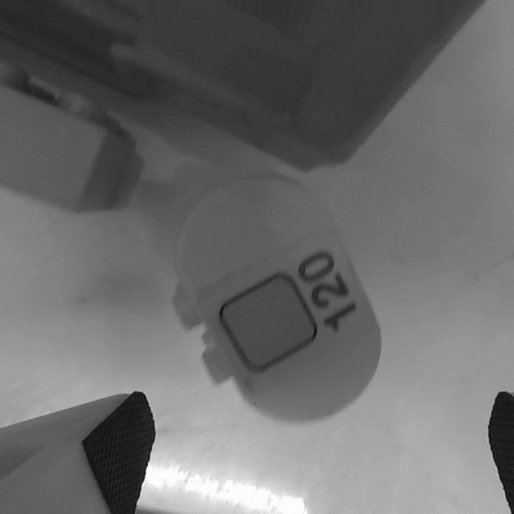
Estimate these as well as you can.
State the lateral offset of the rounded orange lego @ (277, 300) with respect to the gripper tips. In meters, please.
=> Left 0.010 m
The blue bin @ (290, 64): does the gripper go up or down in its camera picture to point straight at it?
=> Up
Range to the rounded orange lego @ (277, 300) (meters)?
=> 0.099 m
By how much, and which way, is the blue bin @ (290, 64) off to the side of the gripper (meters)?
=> Left 0.005 m
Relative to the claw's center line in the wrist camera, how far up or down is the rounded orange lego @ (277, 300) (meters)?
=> Up 0.020 m
